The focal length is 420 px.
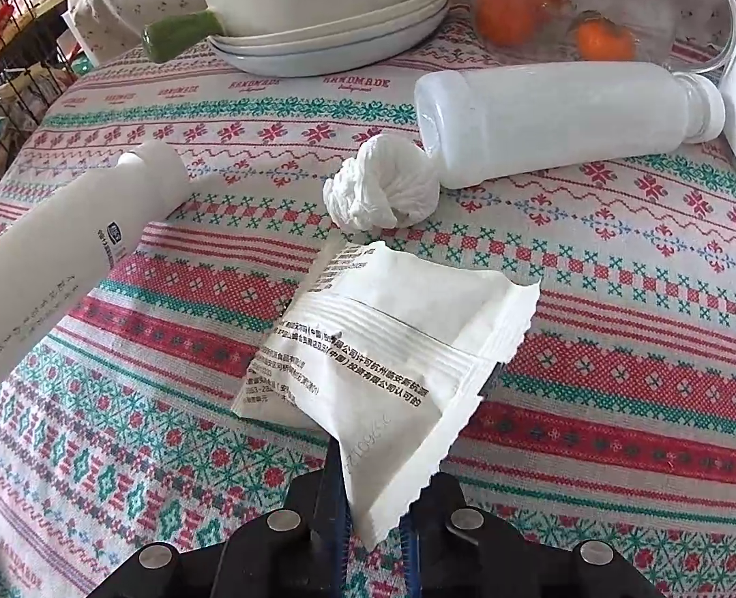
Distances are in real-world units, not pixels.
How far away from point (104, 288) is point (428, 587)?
197 millimetres

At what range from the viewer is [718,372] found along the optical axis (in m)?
0.121

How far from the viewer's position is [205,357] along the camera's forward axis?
0.156 metres

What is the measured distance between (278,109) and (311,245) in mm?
108

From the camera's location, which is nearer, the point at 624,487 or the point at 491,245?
the point at 624,487

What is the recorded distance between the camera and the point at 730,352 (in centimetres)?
12.4

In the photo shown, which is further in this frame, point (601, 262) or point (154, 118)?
point (154, 118)

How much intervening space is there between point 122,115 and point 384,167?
0.801 ft

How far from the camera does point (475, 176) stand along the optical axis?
0.159m

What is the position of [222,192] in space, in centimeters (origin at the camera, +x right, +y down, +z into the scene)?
(-7.3, -5.5, 19.9)

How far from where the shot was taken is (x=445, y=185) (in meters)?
0.167

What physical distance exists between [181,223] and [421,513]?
0.576ft

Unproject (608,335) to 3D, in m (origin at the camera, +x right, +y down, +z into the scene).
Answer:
(0.089, 0.012, 0.138)

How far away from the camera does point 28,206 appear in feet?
0.765

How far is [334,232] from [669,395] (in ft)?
0.489

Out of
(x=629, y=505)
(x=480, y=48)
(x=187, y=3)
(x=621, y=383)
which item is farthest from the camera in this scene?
(x=187, y=3)

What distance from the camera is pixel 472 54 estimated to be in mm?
227

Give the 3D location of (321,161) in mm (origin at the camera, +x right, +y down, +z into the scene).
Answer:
(-23, -68, 198)

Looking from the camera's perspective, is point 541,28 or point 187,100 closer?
point 541,28

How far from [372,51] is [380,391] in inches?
7.90

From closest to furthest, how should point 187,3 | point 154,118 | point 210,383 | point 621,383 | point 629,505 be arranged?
point 629,505 < point 621,383 < point 210,383 < point 154,118 < point 187,3

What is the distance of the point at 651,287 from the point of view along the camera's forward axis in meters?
0.143

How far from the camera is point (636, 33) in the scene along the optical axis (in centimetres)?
17.7
